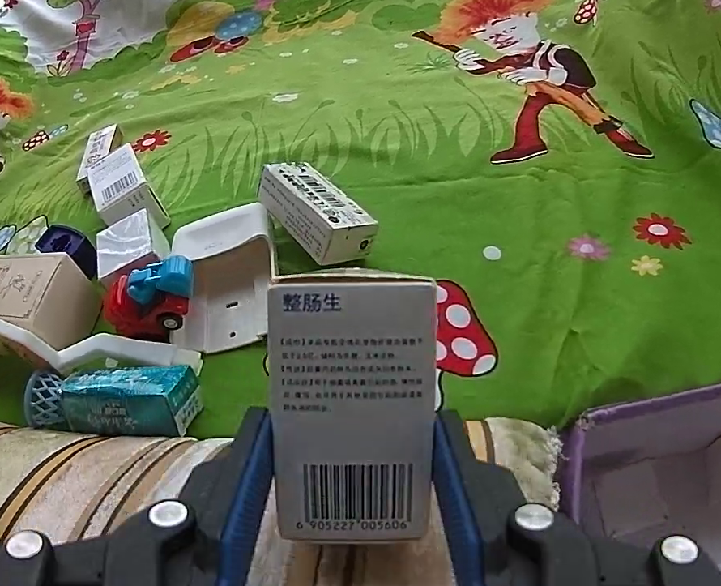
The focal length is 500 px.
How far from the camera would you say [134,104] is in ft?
1.506

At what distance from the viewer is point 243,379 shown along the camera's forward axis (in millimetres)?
247

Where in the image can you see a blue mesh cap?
(43, 401)

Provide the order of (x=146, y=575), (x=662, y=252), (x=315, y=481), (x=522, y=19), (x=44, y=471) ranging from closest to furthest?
(x=146, y=575), (x=315, y=481), (x=44, y=471), (x=662, y=252), (x=522, y=19)

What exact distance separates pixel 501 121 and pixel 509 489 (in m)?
0.300

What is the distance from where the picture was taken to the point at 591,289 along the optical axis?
23.9 centimetres

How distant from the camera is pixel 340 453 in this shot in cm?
11.3

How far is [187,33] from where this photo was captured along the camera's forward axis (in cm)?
50.9

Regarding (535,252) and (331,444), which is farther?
(535,252)

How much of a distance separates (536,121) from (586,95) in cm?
6.5

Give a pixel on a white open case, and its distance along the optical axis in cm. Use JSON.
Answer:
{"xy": [225, 280], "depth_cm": 27.6}

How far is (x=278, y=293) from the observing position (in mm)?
118

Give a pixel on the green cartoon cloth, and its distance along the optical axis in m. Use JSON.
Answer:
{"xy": [508, 207], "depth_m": 0.283}

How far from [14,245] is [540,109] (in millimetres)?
437

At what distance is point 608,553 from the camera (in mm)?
69

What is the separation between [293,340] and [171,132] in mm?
358

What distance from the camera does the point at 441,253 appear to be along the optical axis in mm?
272

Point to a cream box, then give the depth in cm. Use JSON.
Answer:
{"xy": [22, 293], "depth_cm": 24.3}

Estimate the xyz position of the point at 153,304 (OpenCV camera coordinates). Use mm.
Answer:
(-108, 6, 245)

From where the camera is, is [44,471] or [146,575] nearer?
[146,575]

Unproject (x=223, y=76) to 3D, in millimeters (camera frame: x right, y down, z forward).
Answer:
(-137, -217, 454)

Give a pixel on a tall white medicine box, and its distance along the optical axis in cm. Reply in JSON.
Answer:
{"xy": [354, 403], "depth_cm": 11.4}

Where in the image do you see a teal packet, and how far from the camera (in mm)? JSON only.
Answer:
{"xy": [128, 407], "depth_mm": 211}
